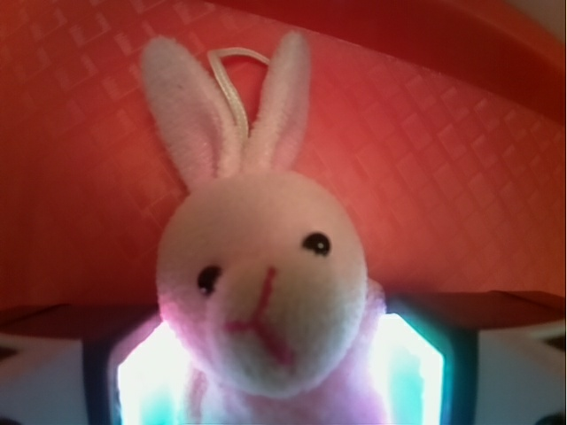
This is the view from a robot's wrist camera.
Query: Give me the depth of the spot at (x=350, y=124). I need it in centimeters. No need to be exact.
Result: 8
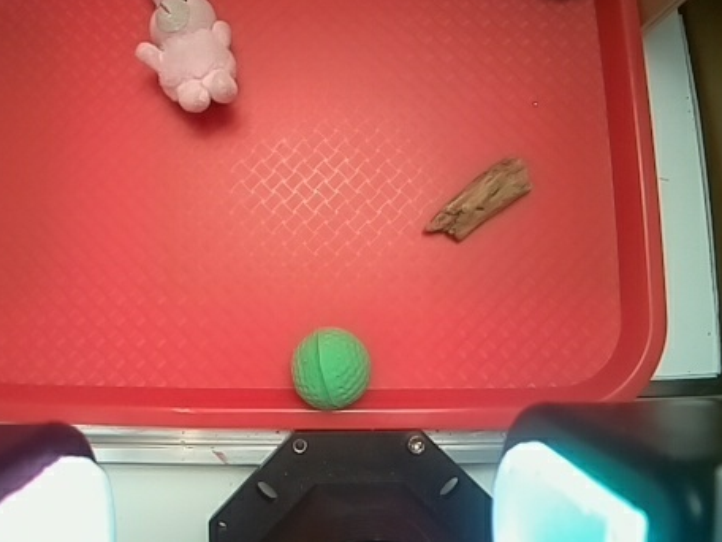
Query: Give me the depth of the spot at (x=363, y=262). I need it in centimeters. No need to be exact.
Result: 30
